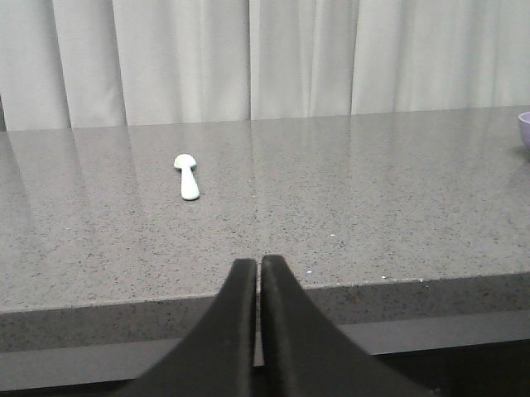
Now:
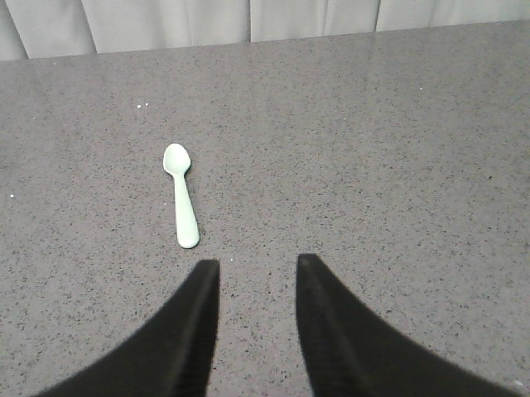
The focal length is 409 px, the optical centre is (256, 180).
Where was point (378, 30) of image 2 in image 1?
[352, 113]
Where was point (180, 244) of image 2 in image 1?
[183, 197]
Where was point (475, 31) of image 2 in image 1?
[431, 114]
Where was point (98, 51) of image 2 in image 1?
[128, 124]
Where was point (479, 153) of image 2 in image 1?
[432, 161]
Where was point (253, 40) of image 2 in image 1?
[253, 119]
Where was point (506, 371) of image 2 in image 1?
[455, 250]
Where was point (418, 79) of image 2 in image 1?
[384, 133]
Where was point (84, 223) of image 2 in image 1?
[105, 192]
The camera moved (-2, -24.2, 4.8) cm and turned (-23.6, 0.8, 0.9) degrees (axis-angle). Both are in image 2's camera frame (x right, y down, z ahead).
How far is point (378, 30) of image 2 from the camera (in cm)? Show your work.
In image 1: (352, 113)
Lens distortion: small
With the camera's turn undone = (352, 113) rotated by (23.6, -0.8, -0.9) degrees = (359, -86)
Disparity in y = -86 - 30 = -116 px
Pixels from centre = -86 - 180 = -266 px
Depth = (focal length * move down - pixels from centre * move ahead) / disparity = (409 * (-24.2) - (-266) * 4.8) / (-116) = (-9897.8 - (-1276.8)) / (-116) = -8621 / (-116) = 74.3 cm
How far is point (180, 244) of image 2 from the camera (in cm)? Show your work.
In image 1: (183, 197)
Lens distortion: small
With the camera's turn undone = (183, 197) rotated by (23.6, -0.8, -0.9) degrees = (170, 22)
Disparity in y = 22 - 244 = -222 px
Pixels from centre = 22 - 180 = -158 px
Depth = (focal length * move down - pixels from centre * move ahead) / disparity = (409 * (-24.2) - (-158) * 4.8) / (-222) = (-9897.8 - (-758.4)) / (-222) = -9139.4 / (-222) = 41.2 cm
